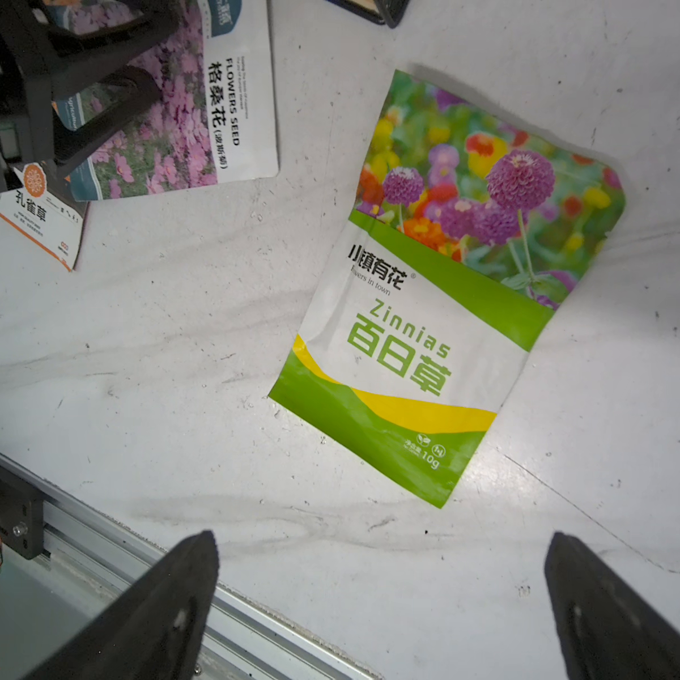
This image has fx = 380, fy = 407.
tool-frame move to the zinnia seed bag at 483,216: right 4.5 centimetres, up 5.7 centimetres, forward 12.1 centimetres
